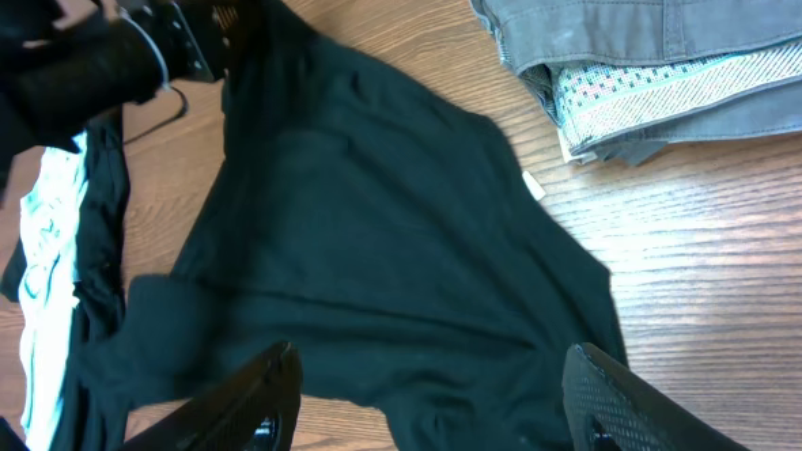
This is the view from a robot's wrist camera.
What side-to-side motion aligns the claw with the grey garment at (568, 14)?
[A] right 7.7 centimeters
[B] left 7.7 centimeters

A

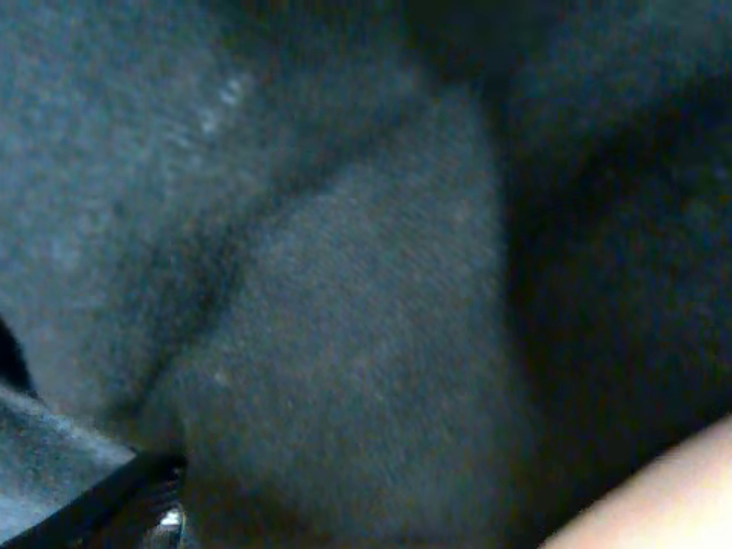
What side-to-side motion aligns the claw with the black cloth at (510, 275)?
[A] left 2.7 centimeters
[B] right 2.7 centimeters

B

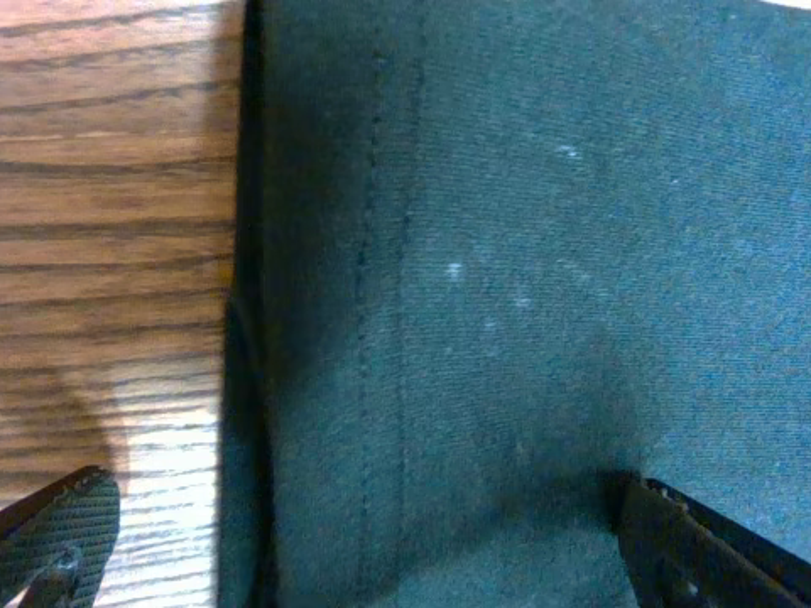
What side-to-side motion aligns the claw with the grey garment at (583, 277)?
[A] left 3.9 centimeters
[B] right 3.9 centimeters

B

